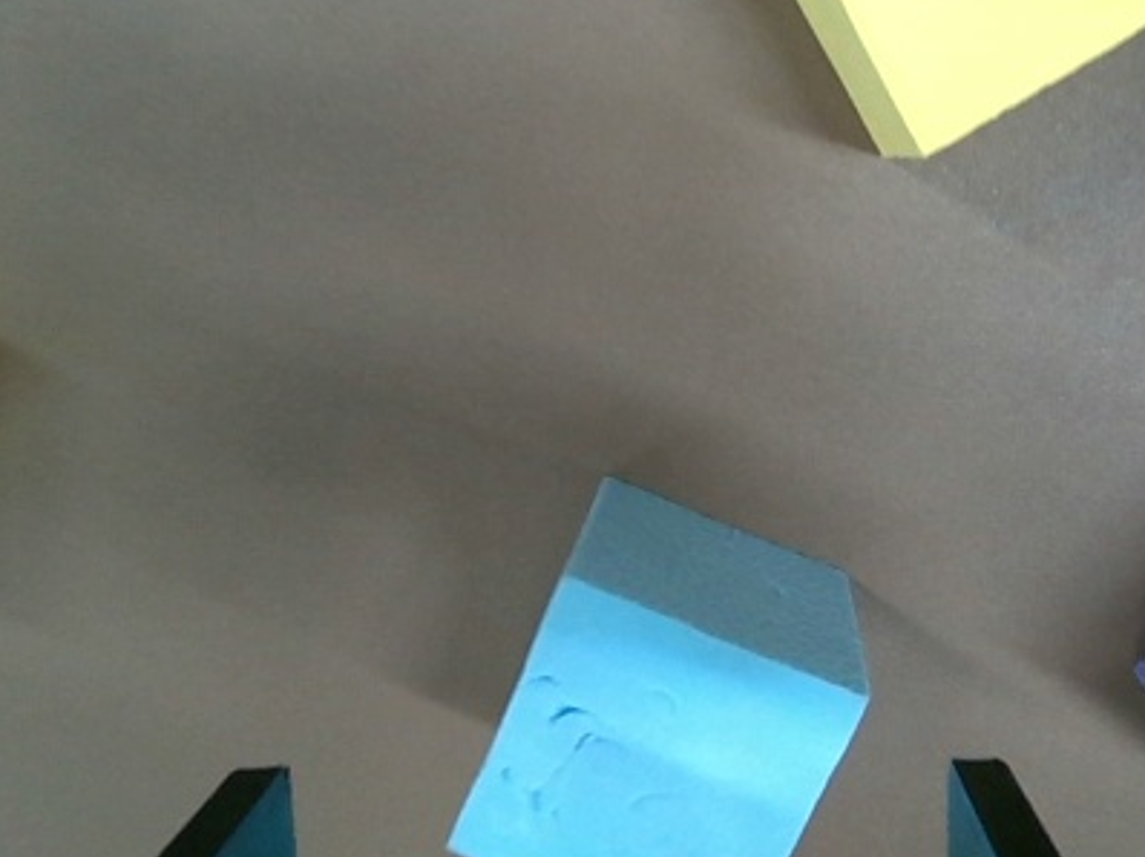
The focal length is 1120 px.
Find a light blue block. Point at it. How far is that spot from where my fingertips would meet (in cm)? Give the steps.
Where the fingertips would meet: at (621, 783), depth ≈ 16.4 cm
Light blue block: at (691, 691), depth ≈ 19.8 cm
Forward = object depth - fingertip depth = 19.8 - 16.4 = 3.4 cm
Right of the fingertips ≈ 1.0 cm
Down from the fingertips ≈ -0.4 cm
Straight-line distance = sqrt(forward^2 + right^2 + down^2) = sqrt(3.4^2 + 1.0^2 + (-0.4)^2) = 3.6 cm
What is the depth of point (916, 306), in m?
0.24
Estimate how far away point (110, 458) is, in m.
0.26
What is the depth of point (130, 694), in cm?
26.8
